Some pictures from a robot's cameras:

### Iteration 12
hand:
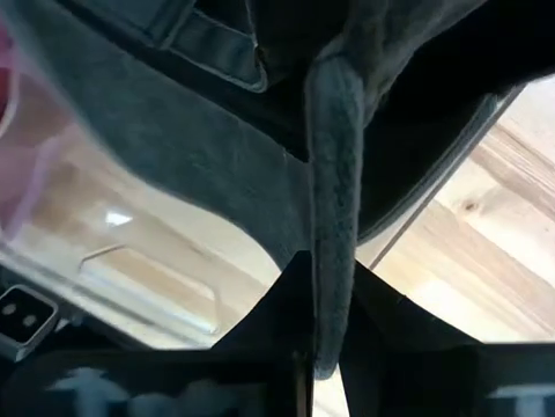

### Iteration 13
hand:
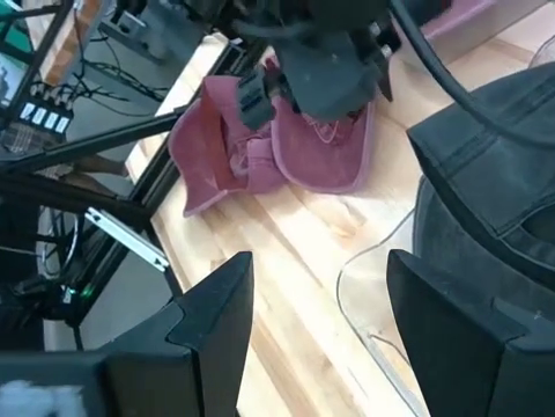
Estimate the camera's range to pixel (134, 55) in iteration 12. ~7.4 in.
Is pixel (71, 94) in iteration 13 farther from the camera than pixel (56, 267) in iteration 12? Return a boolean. True
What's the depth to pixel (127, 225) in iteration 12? ~11.4 in.
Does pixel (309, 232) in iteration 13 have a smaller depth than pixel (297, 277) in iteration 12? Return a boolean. False
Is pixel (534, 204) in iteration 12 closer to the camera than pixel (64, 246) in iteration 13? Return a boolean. True
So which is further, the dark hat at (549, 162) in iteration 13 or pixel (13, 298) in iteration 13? Pixel (13, 298) in iteration 13.
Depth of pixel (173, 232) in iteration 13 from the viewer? ~24.5 in.
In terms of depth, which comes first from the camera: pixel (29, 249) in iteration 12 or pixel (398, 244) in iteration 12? Pixel (398, 244) in iteration 12.
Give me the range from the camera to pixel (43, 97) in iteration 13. ~60.4 in.
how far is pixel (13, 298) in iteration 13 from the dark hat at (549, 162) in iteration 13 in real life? ~28.7 in.
